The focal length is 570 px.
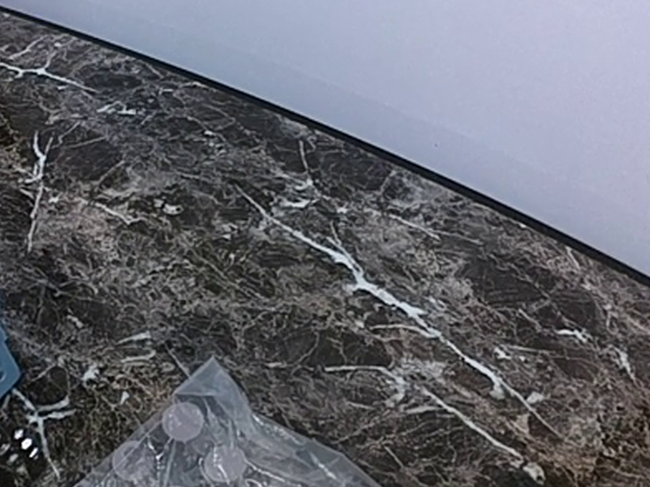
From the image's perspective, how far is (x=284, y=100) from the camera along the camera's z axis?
595mm

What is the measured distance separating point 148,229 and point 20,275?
0.11m

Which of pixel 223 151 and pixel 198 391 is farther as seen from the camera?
pixel 223 151

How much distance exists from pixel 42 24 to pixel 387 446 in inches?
28.48

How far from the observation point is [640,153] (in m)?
0.43

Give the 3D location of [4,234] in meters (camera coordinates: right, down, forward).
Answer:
(-0.270, -0.006, 0.426)

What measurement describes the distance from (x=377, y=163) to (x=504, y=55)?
0.16 meters

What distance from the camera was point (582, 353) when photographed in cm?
40.4

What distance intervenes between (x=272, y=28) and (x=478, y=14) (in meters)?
0.21

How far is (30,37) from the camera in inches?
26.08

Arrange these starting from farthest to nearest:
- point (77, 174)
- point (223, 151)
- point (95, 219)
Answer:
1. point (223, 151)
2. point (77, 174)
3. point (95, 219)

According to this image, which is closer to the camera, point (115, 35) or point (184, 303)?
point (184, 303)

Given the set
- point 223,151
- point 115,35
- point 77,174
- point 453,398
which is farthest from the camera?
point 115,35

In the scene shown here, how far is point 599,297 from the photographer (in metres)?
0.44

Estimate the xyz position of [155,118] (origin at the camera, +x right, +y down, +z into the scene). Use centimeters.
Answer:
(-17.2, -12.8, 55.1)

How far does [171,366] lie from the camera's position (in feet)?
1.20

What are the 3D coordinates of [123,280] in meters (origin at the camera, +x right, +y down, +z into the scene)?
(-0.151, 0.029, 0.409)

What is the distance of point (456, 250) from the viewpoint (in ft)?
1.52

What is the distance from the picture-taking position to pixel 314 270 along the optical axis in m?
0.44

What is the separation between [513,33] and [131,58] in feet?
1.44

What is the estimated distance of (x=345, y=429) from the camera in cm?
34.9

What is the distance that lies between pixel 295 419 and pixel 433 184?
0.26 m

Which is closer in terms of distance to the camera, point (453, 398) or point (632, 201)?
point (453, 398)
